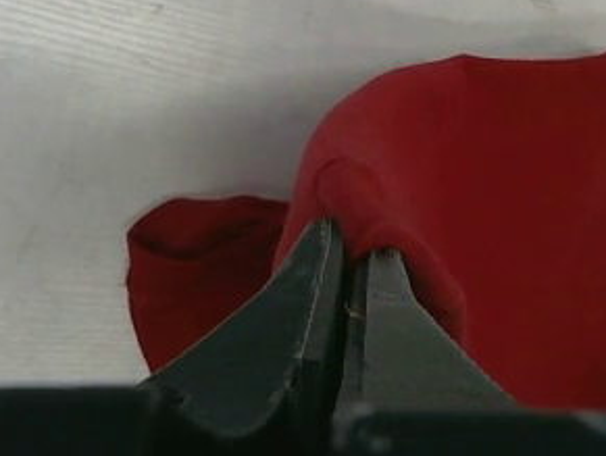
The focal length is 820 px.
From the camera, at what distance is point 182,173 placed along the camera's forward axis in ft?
1.244

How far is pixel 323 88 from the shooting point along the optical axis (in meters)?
0.392

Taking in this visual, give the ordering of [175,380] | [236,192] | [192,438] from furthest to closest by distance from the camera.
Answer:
[236,192] > [175,380] > [192,438]

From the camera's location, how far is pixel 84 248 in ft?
1.225

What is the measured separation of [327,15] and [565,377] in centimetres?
23.7

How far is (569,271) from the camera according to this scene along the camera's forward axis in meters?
0.434

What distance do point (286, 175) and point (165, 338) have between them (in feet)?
0.302

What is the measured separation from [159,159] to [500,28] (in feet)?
0.610

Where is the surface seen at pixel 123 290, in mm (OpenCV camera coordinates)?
(-80, 27, 382)

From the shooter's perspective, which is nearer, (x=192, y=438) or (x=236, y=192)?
(x=192, y=438)

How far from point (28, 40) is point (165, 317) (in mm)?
134

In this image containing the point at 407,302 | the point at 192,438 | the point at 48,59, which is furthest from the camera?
the point at 48,59

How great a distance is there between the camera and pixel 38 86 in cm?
35.4

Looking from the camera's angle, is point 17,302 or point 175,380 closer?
point 175,380

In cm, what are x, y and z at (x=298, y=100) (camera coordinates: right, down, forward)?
(-0.2, -6.1, 39.0)

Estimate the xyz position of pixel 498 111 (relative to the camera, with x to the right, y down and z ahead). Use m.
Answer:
(0.099, -0.059, 0.406)

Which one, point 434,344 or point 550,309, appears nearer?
point 434,344

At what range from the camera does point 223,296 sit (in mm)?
383

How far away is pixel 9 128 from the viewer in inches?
13.95

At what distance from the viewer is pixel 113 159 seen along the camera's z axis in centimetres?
36.9

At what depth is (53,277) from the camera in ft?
1.220

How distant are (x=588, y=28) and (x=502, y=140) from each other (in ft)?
0.283
